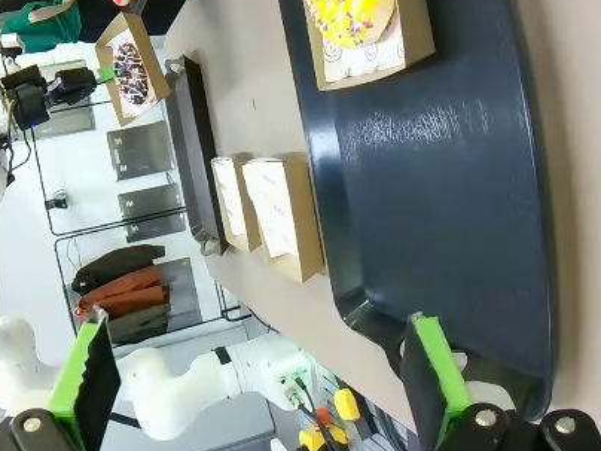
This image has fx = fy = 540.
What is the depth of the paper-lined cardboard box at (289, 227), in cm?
63.3
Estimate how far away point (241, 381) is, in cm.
111.5
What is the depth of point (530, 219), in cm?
28.9
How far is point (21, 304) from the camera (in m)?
4.186
